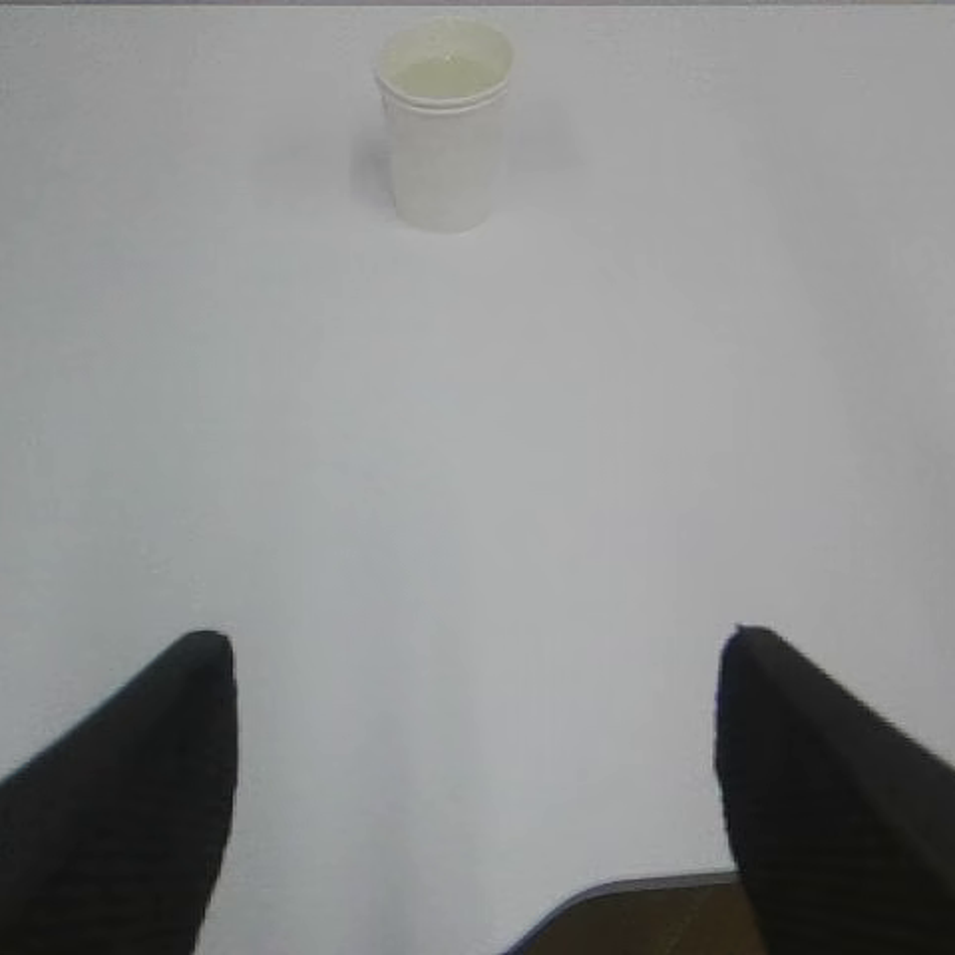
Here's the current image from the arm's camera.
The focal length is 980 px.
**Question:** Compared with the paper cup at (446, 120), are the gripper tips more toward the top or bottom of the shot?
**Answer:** bottom

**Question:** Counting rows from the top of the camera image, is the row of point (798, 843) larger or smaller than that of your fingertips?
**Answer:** larger

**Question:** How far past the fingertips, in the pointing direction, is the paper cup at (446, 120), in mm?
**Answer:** 390 mm

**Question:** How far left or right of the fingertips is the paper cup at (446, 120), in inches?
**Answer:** 0.4 in to the left

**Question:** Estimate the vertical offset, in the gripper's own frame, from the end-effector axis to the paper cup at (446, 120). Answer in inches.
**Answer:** 1.9 in up

